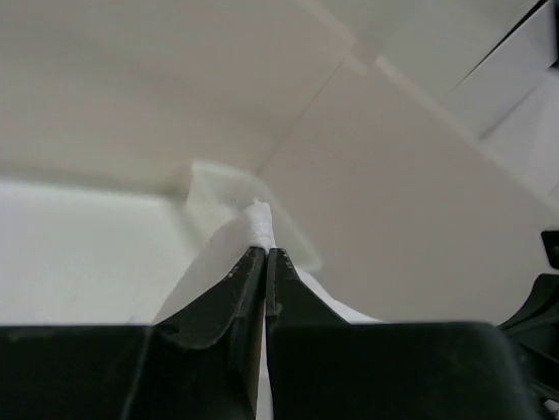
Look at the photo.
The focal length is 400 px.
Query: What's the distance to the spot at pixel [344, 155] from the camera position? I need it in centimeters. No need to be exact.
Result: The depth is 96 cm.
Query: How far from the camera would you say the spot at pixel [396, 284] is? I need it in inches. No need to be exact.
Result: Somewhere near 34 in.
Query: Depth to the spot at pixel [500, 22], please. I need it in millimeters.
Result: About 1237 mm from the camera.
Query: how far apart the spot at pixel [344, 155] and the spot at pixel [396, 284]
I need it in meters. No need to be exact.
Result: Roughly 0.33 m in a straight line.
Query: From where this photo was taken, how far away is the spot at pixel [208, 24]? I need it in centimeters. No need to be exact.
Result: 71 cm or so.
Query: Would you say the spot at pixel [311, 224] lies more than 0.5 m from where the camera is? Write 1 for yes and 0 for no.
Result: 1
